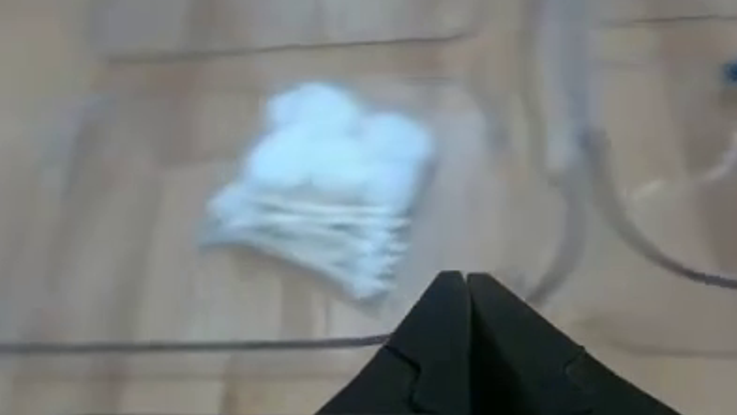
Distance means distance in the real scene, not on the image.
<question>I want to know how far the point at <677, 218> is from the point at <319, 275>. Roughly is fine.</question>
<answer>0.16 m</answer>
<question>Compute the depth of the point at <454, 293> in camera coordinates. Roughly is fine.</question>
<answer>0.09 m</answer>
<question>Please estimate how far the point at <276, 226> lies from the point at <535, 145>. Roughly is fine.</question>
<answer>0.13 m</answer>
